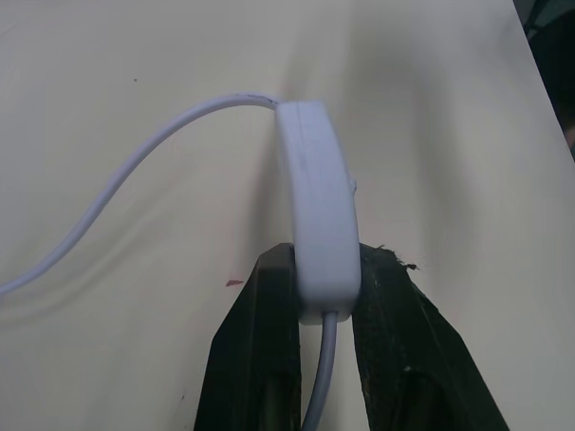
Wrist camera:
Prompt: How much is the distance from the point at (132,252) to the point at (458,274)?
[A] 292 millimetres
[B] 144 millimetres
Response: [B] 144 millimetres

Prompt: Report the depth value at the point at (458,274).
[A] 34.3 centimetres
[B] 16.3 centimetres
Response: [B] 16.3 centimetres

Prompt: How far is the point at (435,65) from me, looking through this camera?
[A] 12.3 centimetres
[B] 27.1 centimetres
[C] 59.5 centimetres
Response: [B] 27.1 centimetres

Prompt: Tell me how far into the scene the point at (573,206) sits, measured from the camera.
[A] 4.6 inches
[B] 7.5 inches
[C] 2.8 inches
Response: [B] 7.5 inches

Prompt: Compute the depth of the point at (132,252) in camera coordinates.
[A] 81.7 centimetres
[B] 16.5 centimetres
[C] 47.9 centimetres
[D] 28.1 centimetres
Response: [B] 16.5 centimetres

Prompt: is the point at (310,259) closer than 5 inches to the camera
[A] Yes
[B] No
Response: [A] Yes

